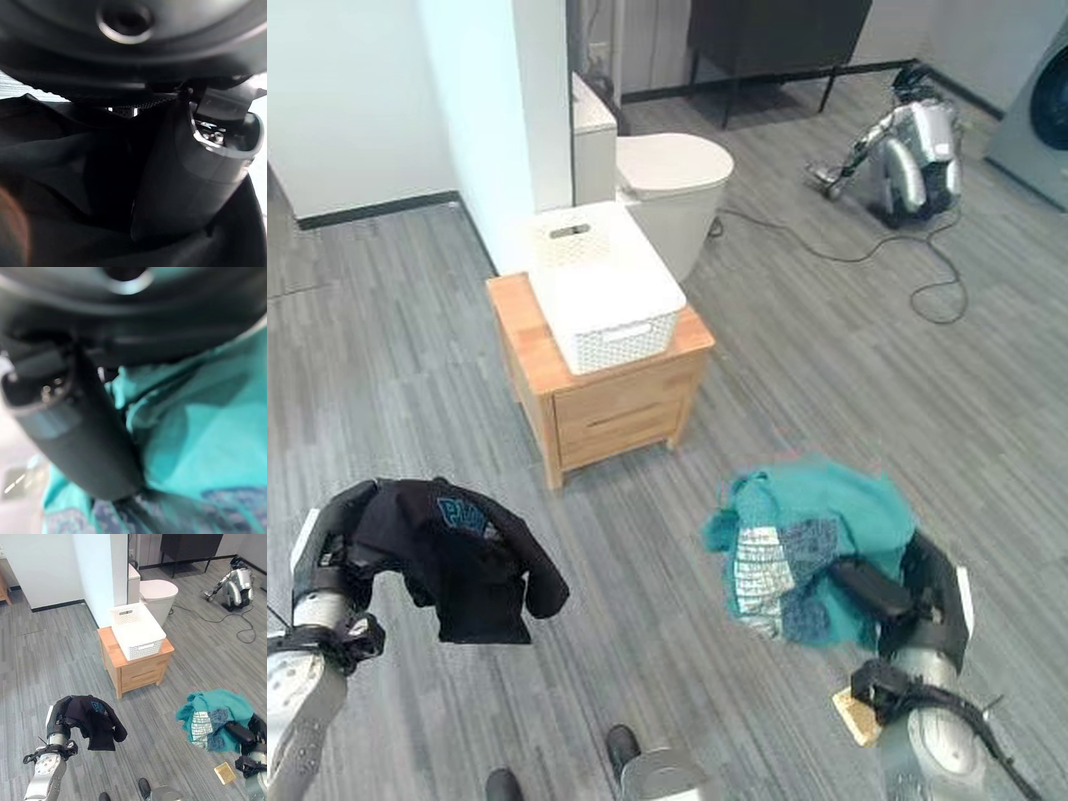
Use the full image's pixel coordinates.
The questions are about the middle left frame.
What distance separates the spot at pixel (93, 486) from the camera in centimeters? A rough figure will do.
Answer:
8cm
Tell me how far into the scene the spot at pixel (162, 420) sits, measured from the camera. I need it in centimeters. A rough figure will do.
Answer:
9cm
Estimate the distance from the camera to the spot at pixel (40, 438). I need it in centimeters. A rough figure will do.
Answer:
6cm
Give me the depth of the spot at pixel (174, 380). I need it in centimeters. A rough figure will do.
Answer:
9cm
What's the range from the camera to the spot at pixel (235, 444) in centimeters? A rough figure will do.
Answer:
7cm
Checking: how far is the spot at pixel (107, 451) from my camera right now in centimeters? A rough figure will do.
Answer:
7cm
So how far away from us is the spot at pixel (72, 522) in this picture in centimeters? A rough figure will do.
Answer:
9cm
